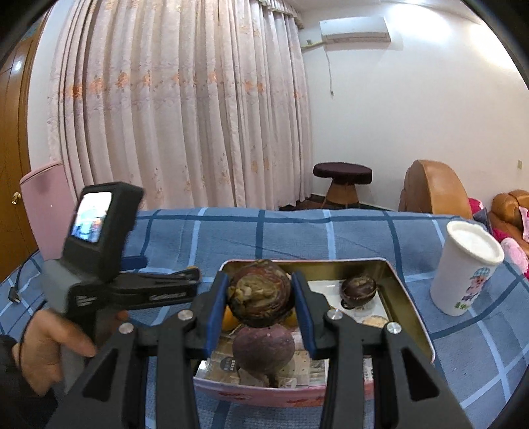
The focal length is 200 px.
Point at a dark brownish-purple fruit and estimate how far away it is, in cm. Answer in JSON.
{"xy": [261, 350], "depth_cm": 12.9}
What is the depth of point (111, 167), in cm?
81.6
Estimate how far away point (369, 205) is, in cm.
224.0
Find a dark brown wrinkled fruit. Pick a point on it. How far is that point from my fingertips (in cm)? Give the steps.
Where the fingertips would meet: at (260, 281), depth ≈ 12.9 cm
Dark brown wrinkled fruit: at (260, 300), depth ≈ 9.9 cm
Forward = object depth - fingertip depth = 9.9 - 12.9 = -3.0 cm
Right of the fingertips ≈ 0.0 cm
Down from the fingertips ≈ 0.1 cm
Distance = √(forward² + right² + down²) = √((-3.0)² + 0.0² + 0.1²) = 3.0 cm
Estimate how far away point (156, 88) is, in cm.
89.0
